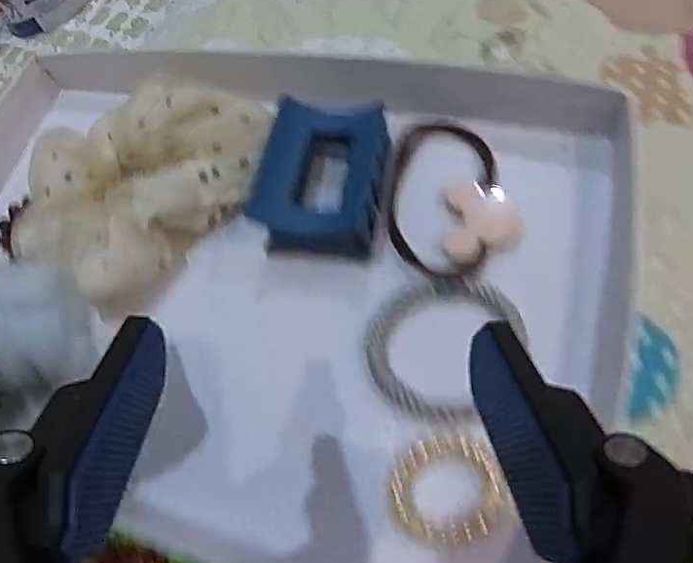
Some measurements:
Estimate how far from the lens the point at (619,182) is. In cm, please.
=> Roughly 22.3 centimeters from the viewpoint.
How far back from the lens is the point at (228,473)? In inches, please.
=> 8.8 inches or so.
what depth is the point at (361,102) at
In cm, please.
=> I'd say 27.3 centimeters.
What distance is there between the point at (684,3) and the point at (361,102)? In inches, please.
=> Around 7.7 inches.
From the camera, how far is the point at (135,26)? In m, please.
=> Somewhere near 0.354 meters.
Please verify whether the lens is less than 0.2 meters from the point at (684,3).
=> no
